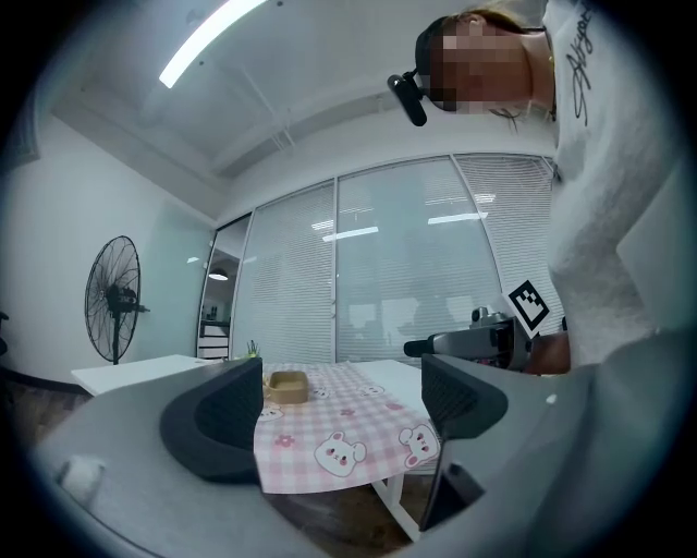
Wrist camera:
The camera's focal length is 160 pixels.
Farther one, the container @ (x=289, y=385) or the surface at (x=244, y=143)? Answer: I'd go with the surface at (x=244, y=143).
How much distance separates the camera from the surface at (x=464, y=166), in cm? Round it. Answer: Roughly 110 centimeters from the viewpoint.
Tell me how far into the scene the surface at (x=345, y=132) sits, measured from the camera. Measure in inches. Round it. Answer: Approximately 67 inches.
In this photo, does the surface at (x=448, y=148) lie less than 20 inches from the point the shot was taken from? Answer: Nope
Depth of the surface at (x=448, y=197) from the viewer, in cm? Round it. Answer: That's 107 centimeters.
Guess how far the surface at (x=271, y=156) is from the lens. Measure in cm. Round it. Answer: I'd say 213 centimeters.
